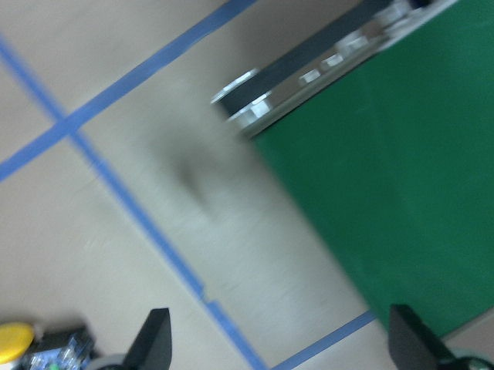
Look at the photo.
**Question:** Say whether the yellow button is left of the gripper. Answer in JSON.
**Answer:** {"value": true}

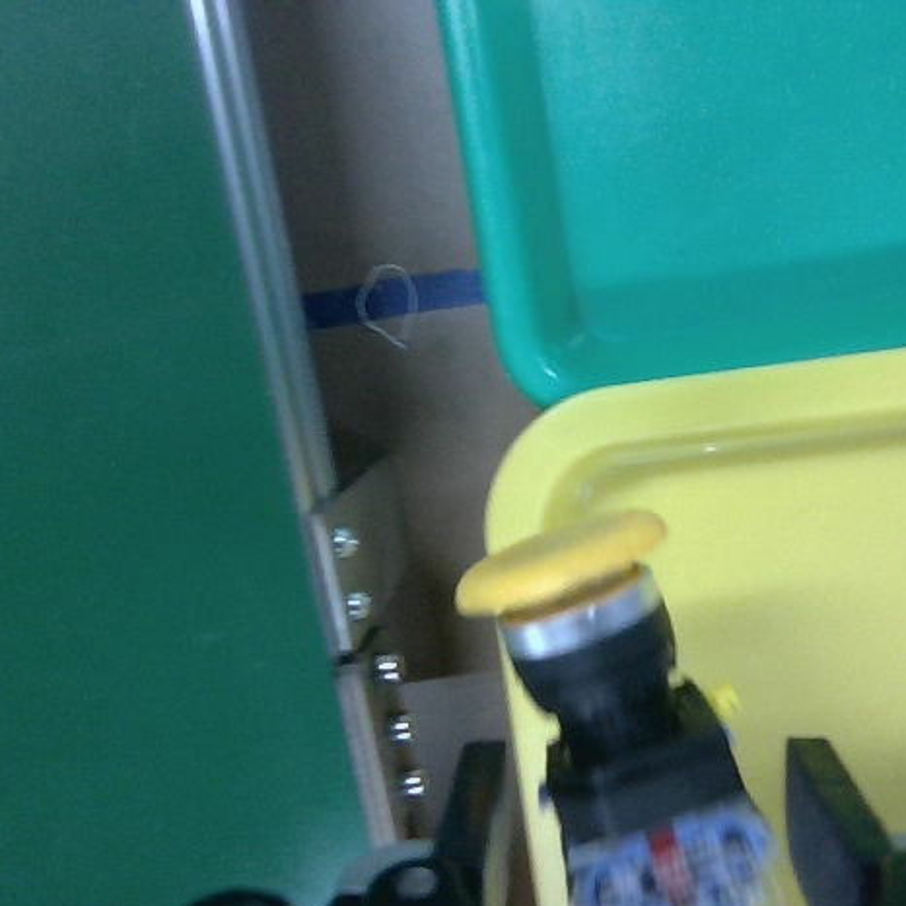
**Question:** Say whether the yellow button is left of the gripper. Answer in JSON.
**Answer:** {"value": true}

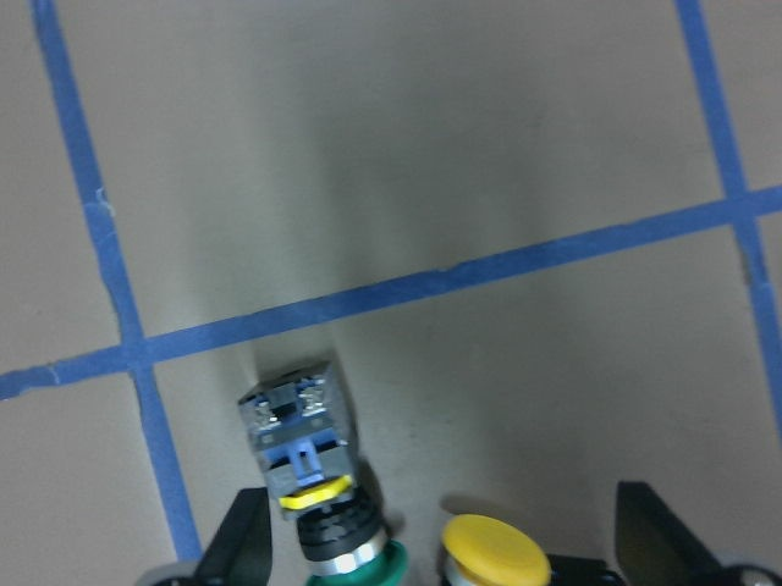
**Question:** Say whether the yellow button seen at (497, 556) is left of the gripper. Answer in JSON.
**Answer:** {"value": false}

